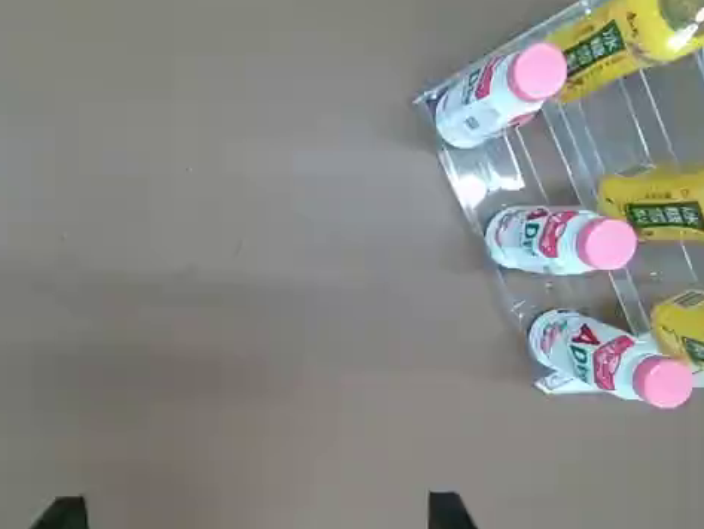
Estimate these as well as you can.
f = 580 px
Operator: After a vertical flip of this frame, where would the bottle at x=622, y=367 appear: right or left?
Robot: Right.
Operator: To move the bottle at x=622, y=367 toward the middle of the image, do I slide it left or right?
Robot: Left.
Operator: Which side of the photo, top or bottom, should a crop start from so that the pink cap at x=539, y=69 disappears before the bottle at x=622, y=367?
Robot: Top.
